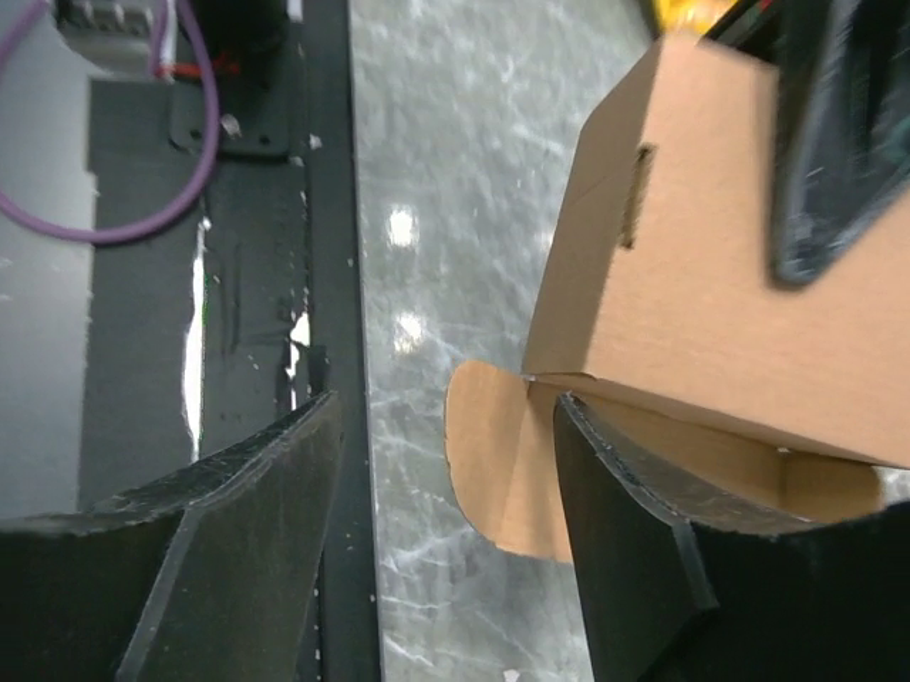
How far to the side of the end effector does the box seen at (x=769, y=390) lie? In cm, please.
Close to 9.0 cm right.
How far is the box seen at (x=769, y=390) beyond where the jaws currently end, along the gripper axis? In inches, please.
Around 0.3 in to go.
